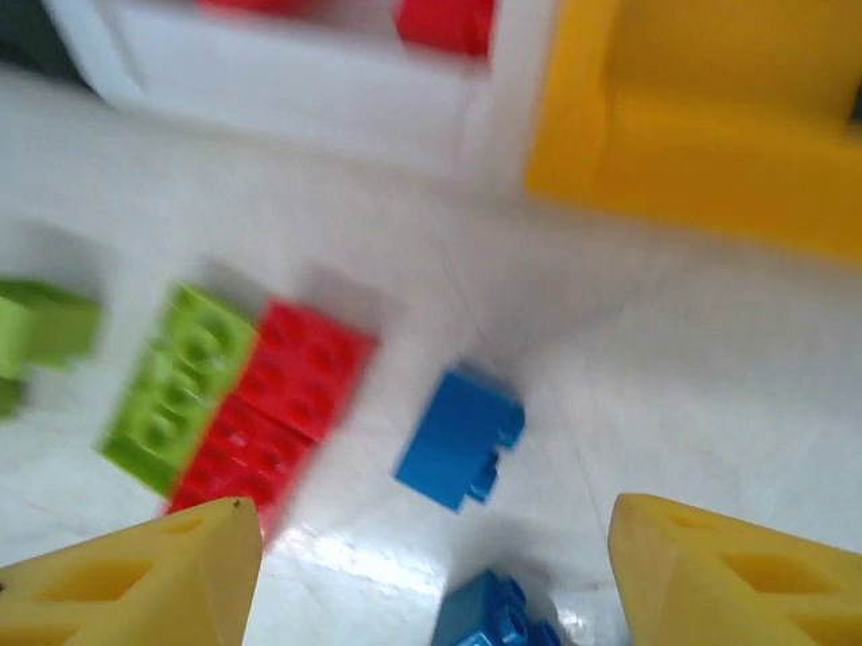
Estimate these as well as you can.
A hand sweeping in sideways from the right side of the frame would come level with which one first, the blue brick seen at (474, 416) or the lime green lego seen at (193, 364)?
the blue brick
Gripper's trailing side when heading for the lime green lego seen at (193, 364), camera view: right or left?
right
